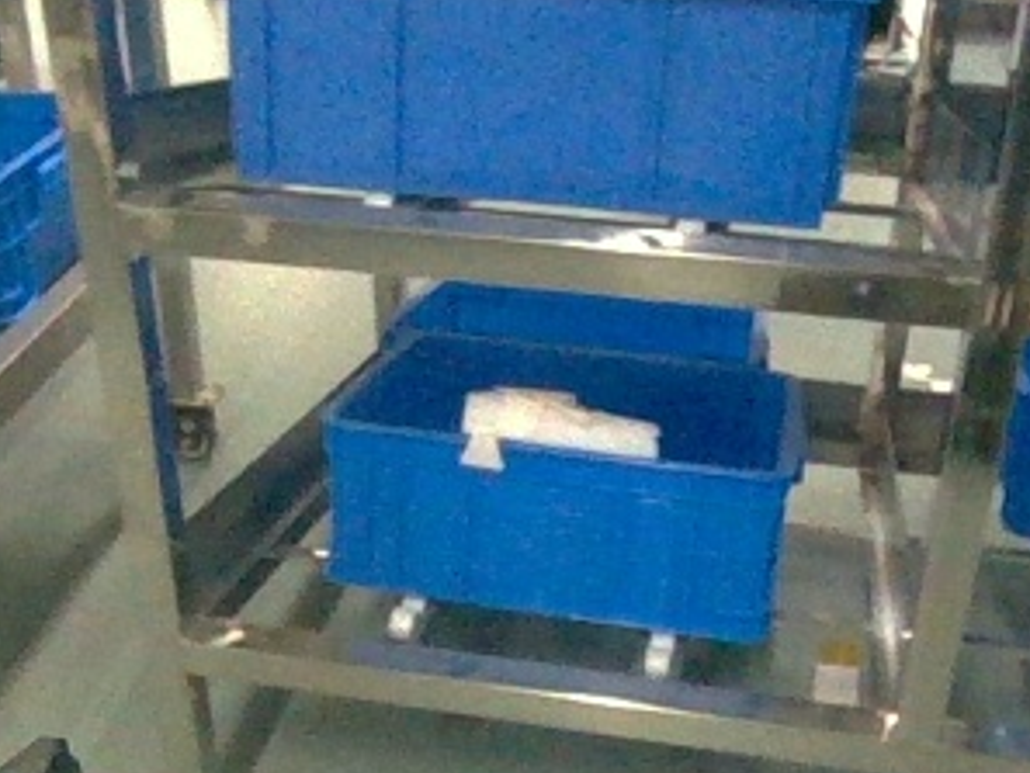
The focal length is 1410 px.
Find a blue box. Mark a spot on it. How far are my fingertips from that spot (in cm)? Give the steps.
Where the fingertips would meet: at (670, 757), depth ≈ 10.0 cm
Blue box: at (573, 535), depth ≈ 125.2 cm
Forward = object depth − fingertip depth = 125.2 − 10.0 = 115.2 cm
Right of the fingertips ≈ 1.3 cm
Down from the fingertips ≈ 6.2 cm
Distance = √(forward² + right² + down²) = √(115.2² + 1.3² + 6.2²) = 115.4 cm
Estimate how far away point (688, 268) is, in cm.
97.6
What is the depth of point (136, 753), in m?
1.51
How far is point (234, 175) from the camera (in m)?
1.10
